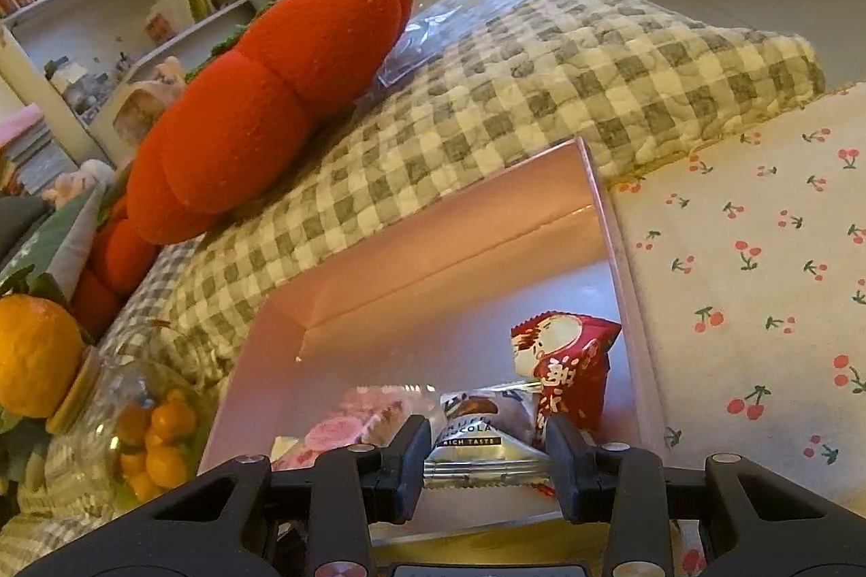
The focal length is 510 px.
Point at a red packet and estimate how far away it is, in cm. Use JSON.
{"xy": [563, 351], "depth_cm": 18.6}
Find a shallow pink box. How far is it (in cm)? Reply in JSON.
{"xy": [423, 302], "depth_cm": 31.6}
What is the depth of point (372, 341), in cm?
31.8
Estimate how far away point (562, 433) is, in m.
0.11
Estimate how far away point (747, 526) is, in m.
0.06
